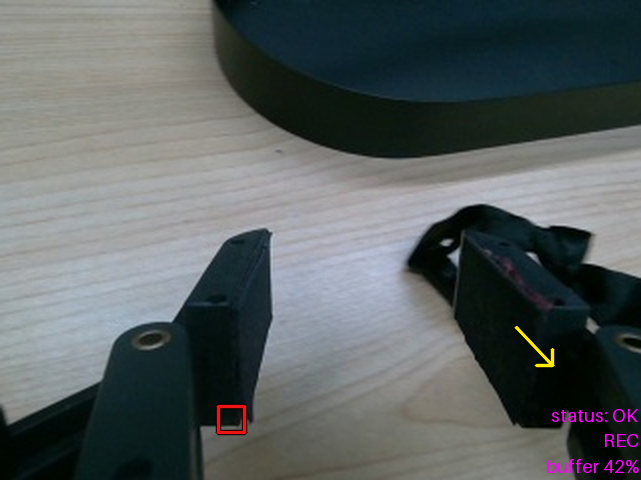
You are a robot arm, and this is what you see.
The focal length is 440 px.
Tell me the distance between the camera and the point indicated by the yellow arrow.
about 6.8 cm

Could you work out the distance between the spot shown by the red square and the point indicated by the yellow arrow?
about 5.3 cm

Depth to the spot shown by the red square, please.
about 7.3 cm

